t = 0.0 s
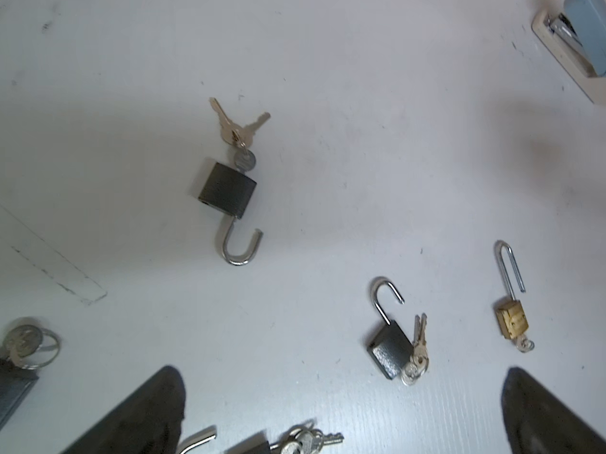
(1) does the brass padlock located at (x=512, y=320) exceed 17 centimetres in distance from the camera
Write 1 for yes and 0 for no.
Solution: 1
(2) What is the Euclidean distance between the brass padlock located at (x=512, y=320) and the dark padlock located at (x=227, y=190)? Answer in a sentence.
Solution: It's about 28.0 centimetres.
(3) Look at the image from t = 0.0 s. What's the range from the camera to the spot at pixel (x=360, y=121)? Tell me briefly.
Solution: About 28.7 centimetres from the camera.
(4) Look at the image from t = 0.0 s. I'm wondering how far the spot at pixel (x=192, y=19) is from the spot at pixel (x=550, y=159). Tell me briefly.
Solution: Straight line: 40.6 centimetres.
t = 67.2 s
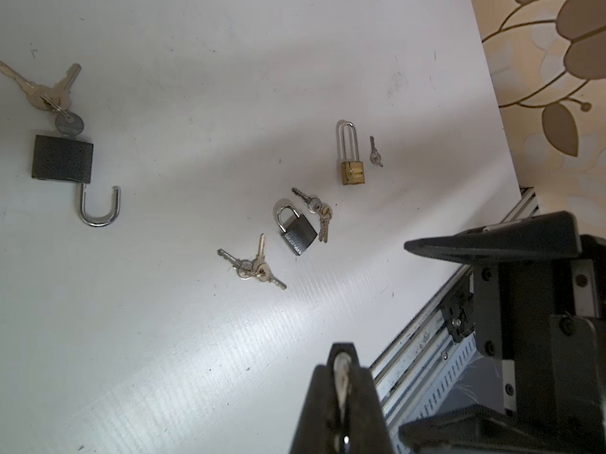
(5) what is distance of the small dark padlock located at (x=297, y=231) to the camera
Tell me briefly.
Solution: Approximately 34.2 centimetres.
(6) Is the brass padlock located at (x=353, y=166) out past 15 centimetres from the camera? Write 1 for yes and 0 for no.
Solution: 1
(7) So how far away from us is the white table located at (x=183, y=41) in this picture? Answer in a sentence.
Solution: I'd say 29.9 centimetres.
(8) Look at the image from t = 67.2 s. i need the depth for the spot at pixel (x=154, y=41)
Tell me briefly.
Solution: 28.8 centimetres from the camera.
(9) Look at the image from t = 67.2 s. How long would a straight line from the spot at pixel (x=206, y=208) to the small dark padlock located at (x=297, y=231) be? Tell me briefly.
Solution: Roughly 9.1 centimetres.
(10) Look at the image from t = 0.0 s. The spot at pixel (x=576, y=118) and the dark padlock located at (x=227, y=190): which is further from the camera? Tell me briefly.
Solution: The spot at pixel (x=576, y=118).
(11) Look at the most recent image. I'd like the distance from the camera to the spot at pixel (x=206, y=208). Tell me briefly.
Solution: Close to 30.7 centimetres.
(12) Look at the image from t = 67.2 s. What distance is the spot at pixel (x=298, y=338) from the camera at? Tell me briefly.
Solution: About 35.2 centimetres.
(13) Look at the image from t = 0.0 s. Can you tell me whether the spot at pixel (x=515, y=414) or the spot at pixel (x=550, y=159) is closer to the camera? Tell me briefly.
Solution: Going with the spot at pixel (x=515, y=414).
